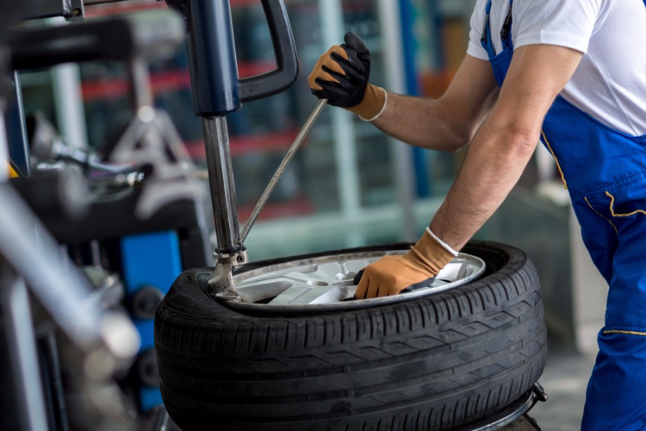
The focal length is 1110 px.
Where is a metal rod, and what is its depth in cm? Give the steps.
Pixel: (282, 168)
Endpoints: (240, 240), (323, 99)
Size in the image = √((323 − 240)² + (240 − 99)²) = 164 px
Actual size ≈ 26.0 cm
Distance = focal length × actual size / size in the image = 1110 × 26.0 / 164 = 176.0 cm
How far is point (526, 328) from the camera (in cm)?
157.8
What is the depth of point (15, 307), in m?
1.22
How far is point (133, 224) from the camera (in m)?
2.40
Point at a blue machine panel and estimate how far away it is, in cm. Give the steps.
Pixel: (147, 274)
Endpoints: (145, 410), (151, 234)
Size in the image = √((151 − 145)² + (410 − 234)²) = 176 px
Actual size ≈ 38.7 cm
Distance = focal length × actual size / size in the image = 1110 × 38.7 / 176 = 244.1 cm
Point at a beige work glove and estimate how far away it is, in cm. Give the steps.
Pixel: (405, 269)
Endpoints: (355, 293), (450, 248)
Size in the image = √((450 − 355)² + (293 − 248)²) = 105 px
Actual size ≈ 15.8 cm
Distance = focal length × actual size / size in the image = 1110 × 15.8 / 105 = 167.0 cm
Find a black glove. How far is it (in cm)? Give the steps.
Pixel: (343, 73)
Endpoints: (329, 103), (359, 37)
Size in the image = √((359 − 329)² + (103 − 37)²) = 72 px
Actual size ≈ 12.6 cm
Distance = focal length × actual size / size in the image = 1110 × 12.6 / 72 = 194.2 cm
